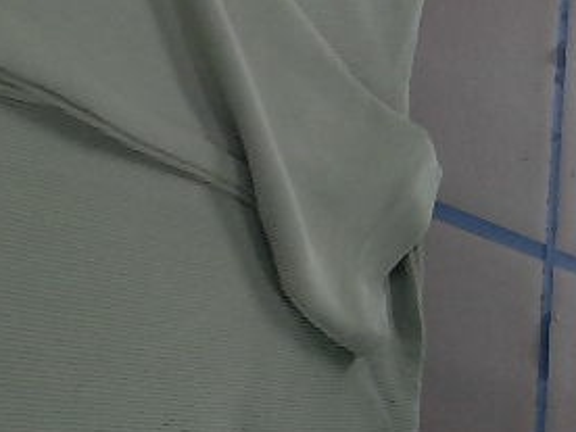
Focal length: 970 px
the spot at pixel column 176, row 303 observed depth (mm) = 390
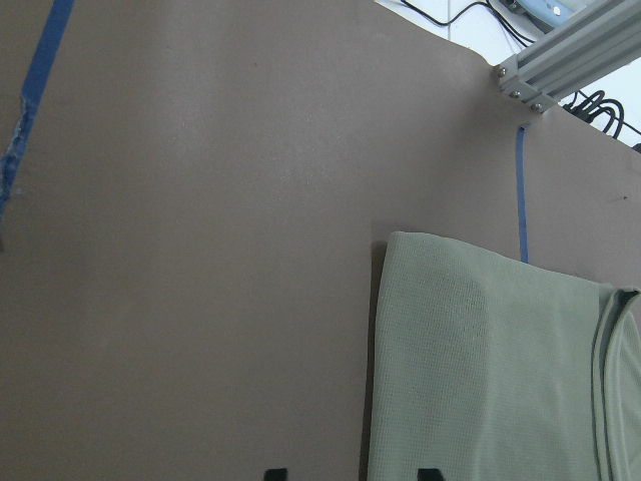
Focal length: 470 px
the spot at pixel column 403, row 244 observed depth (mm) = 347
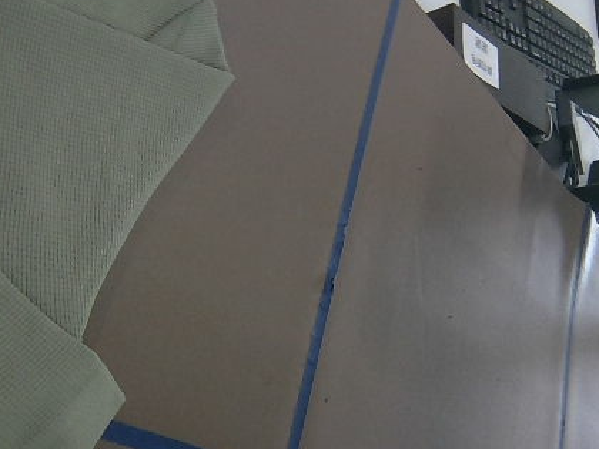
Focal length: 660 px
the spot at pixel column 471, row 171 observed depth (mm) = 615
